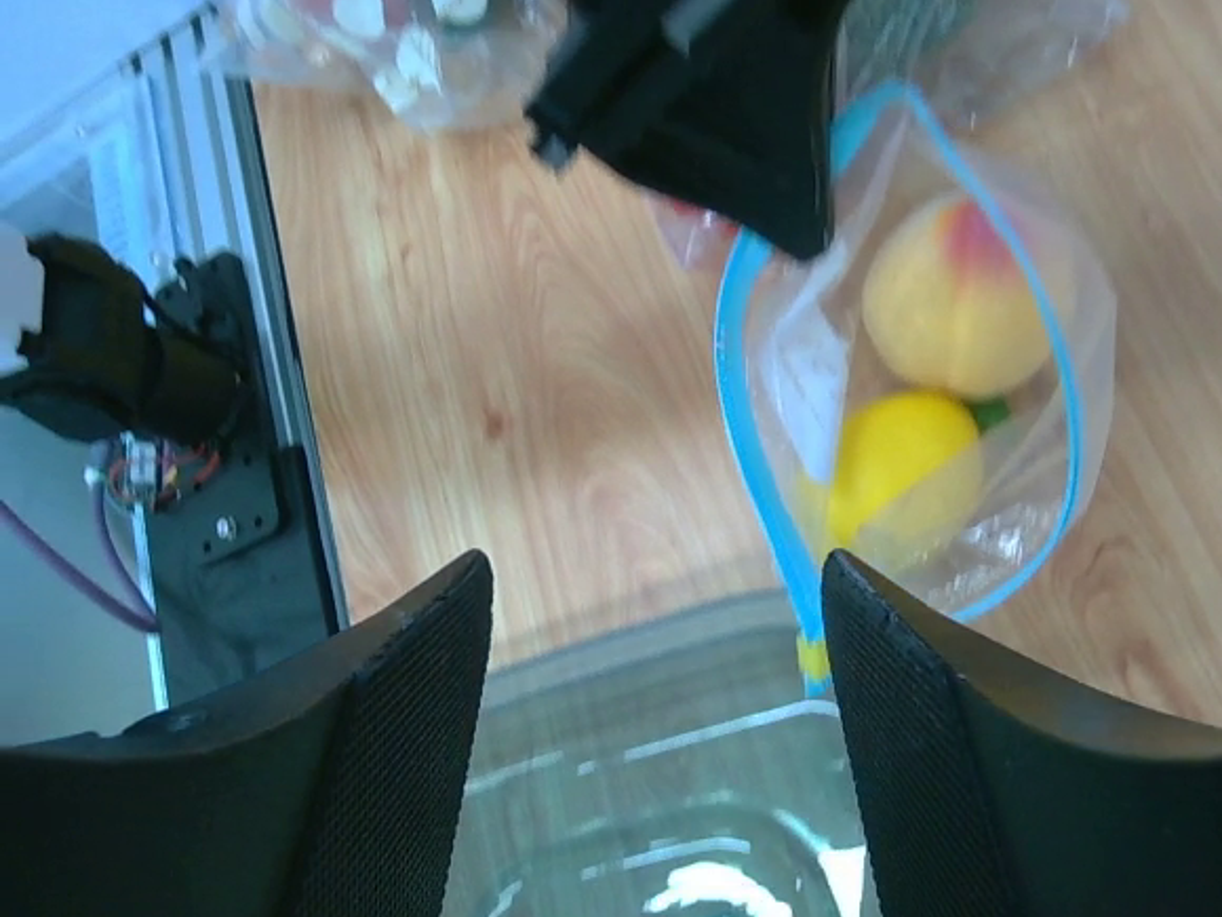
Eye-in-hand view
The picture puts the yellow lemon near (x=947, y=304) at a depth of 29.3 centimetres.
